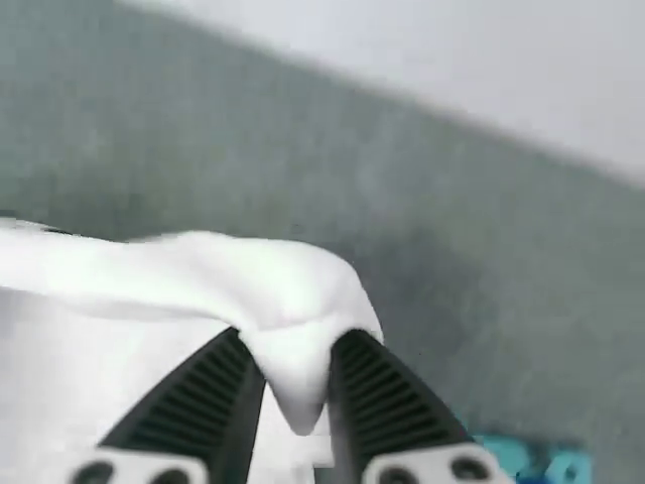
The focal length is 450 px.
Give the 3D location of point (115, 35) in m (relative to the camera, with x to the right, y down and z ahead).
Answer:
(-0.182, -0.173, 0.382)

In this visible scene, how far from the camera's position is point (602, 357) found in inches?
15.53

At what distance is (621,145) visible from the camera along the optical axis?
0.445 m

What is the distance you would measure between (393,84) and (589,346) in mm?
292

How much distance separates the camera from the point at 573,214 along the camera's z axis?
0.438 meters

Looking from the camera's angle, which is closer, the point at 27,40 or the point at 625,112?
the point at 27,40

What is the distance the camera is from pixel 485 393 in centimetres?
35.9

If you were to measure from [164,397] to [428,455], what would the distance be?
0.051 metres

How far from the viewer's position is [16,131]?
1.112ft

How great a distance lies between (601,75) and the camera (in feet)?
1.265

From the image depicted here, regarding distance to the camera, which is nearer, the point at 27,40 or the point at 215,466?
the point at 215,466

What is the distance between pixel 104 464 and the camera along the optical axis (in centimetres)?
7.2

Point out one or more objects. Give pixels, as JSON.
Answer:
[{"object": "white shirt", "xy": [272, 292]}]

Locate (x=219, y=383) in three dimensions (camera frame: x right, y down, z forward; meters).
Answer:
(-0.025, 0.031, 0.099)

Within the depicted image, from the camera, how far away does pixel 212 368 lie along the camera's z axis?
10.2 cm

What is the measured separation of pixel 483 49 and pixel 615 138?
16.8cm

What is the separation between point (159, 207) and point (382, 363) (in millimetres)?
284

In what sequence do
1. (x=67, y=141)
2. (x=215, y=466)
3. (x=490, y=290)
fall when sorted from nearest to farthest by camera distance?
(x=215, y=466) → (x=67, y=141) → (x=490, y=290)
